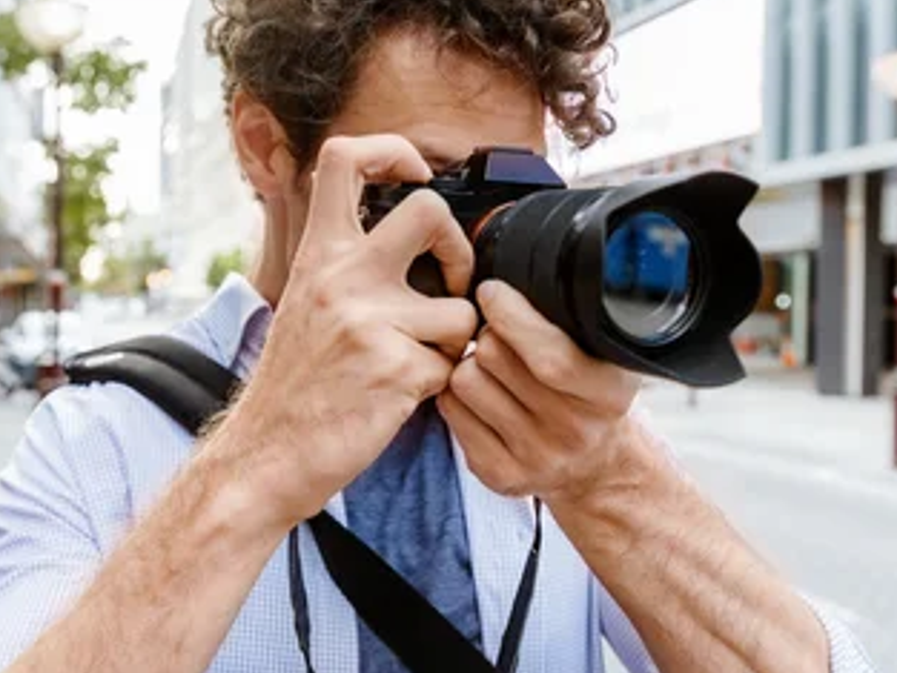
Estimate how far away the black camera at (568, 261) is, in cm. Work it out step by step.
Edges: (363, 228), (761, 271)
Physical size ≈ 31.5 cm
Apparent size = √((761 - 363)² + (271 - 228)²) = 400 px
Focal length ≈ 1100 px
Depth = focal length · physical size / apparent size = 1100 · 31.5 / 400 = 86.6 cm
